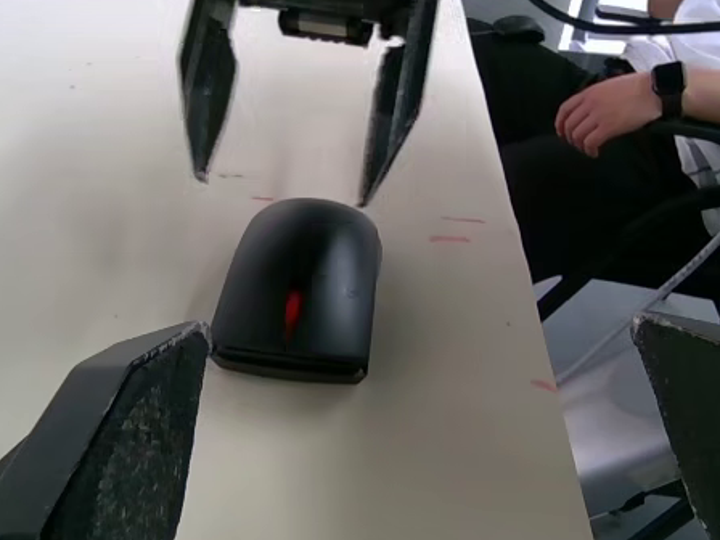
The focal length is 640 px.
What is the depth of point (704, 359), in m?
0.09
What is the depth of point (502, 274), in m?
0.29
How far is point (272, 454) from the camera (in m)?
0.20
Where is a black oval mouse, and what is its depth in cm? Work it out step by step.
Pixel: (293, 319)
Opposite edges: (226, 280), (372, 298)
Apparent span = sqrt((372 - 226)^2 + (298 - 280)^2) = 147 px
True span ≈ 5.6 cm
Depth = focal length * true span / apparent span = 640 * 5.6 / 147 = 24.4 cm
